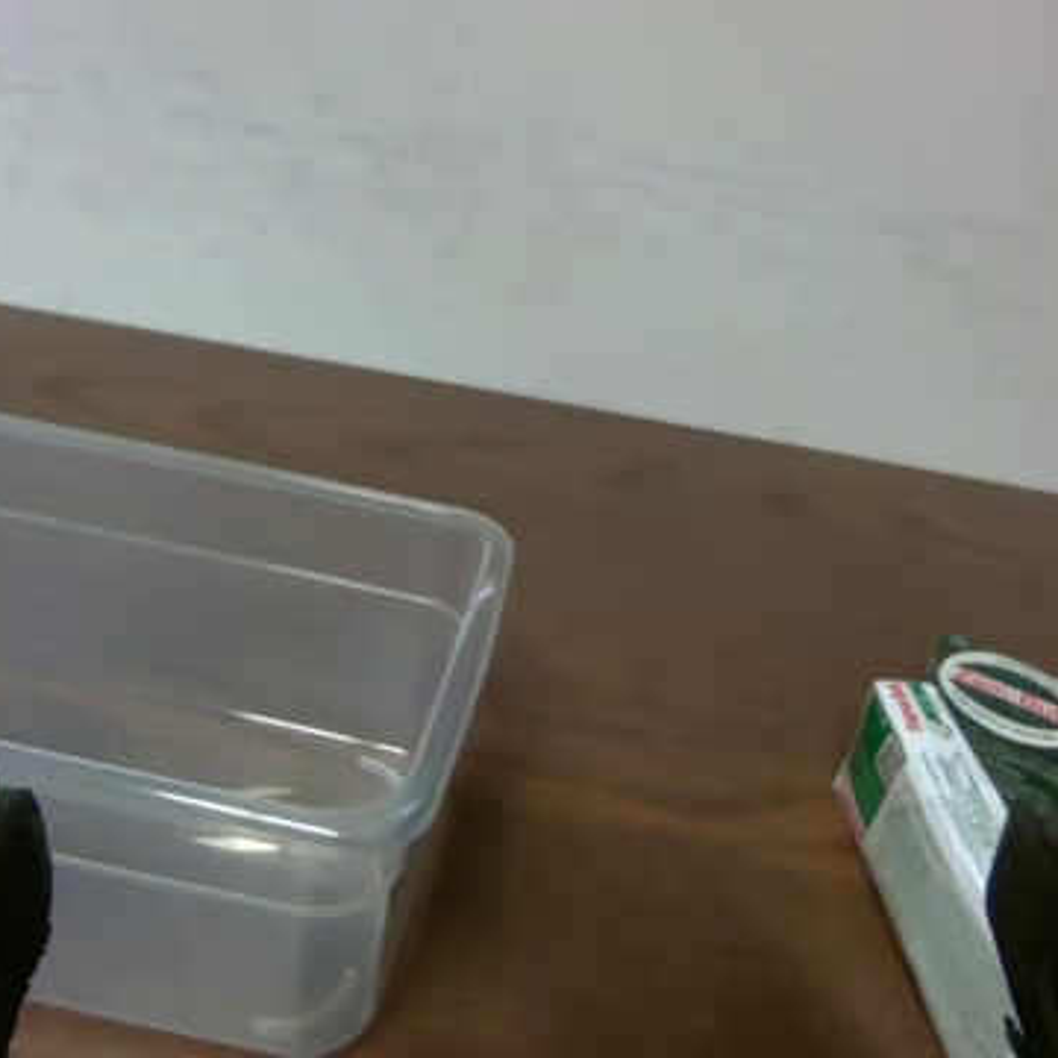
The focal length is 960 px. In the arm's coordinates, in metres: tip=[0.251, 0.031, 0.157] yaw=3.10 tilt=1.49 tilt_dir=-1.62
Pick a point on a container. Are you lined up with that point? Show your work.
Container: at (145, 627)
Going straight down, the gripper lands: below the picture
Error right in the picture ≈ -0.121 m
Error up in the picture ≈ 0.208 m
Picture right, in the arm's axes = (cos(yaw), sin(yaw)) = (cos(3.10), sin(3.10)) = (-0.999, 0.042)
Picture up, in the arm's axes = (-sin(yaw), cos(yaw)) = (-0.042, -0.999)
Move = error right × picture right + error up × picture up = -0.121 × (-0.999, 0.042) + 0.208 × (-0.042, -0.999) = (0.112, -0.213) m
New position = tip + move = (0.251, 0.031) + (0.112, -0.213) = (0.363, -0.182) m
Distance to move = √(0.112² + (-0.213)²) = 0.241 m
Lined up (within 0.02 m)? 0.241 ≥ 0.02, so no
